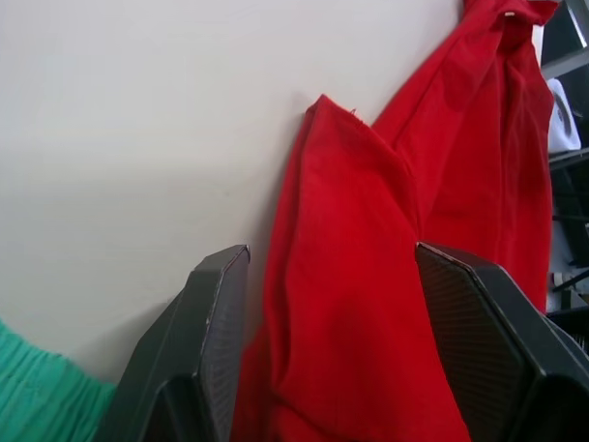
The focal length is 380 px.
Tell me how far into the scene pixel (492, 111) sits, measured from the camera. Reply in plain English.
About 232 millimetres from the camera.
Tell me how far into the scene pixel (517, 312) sits, measured from the camera. Reply in plain English.
About 64 millimetres from the camera.
Tell me how far into the scene pixel (80, 304) sits, measured from the camera. Reply in plain English.
About 92 millimetres from the camera.
Tell me how far into the scene pixel (262, 132) sits, measured from the camera. Reply in plain English.
About 142 millimetres from the camera.
Tell me how far into the scene pixel (364, 162) sits, measured from the camera. Reply in plain English.
About 142 millimetres from the camera.
